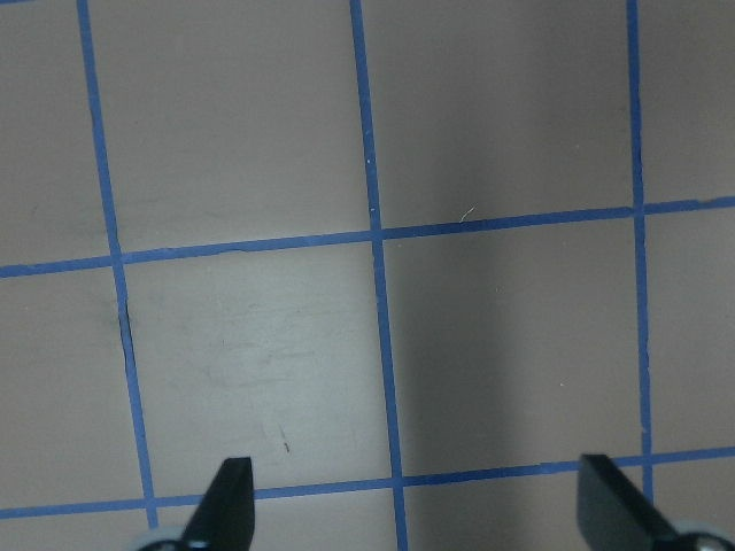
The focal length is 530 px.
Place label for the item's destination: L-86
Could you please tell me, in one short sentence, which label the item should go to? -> The item should go to the place labelled L-86.
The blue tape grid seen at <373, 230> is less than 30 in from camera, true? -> yes
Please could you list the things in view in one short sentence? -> I can see a greyish flat surface marked with a grid of blue lines, and two dark gripper fingers at the bottom edge.
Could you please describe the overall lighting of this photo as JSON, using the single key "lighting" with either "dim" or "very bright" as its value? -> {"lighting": "dim"}
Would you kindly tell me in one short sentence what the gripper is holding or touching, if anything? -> The gripper doesn't appear to be holding anything.
